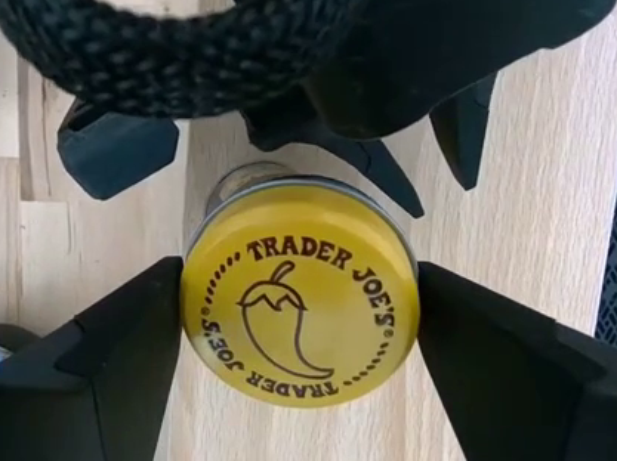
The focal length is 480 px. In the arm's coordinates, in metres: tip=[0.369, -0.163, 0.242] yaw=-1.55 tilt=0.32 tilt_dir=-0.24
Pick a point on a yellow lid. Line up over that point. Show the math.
Yellow lid: pixel (302, 299)
Going straight down, the gripper lands at: (301, 279)
Offset right in the picture ≈ -0.002 m
Offset up in the picture ≈ 0.000 m
Picture right, in the arm's axes = (cos(yaw), sin(yaw)) = (cos(-1.55), sin(-1.55)) = (0.021, -1.000)
Picture up, in the arm's axes = (-sin(yaw), cos(yaw)) = (1.000, 0.021)
Move = offset right · picture right + offset up · picture up = -0.002 · (0.021, -1.000) + 0.000 · (1.000, 0.021) = (0.000, 0.002) m
Goal = tip + move = (0.369, -0.163) + (0.000, 0.002) = (0.369, -0.161) m
Length of the move = √(0.000² + 0.002²) = 0.002 m
Lined up to begin with (within 0.02 m)? 0.002 < 0.02, so yes
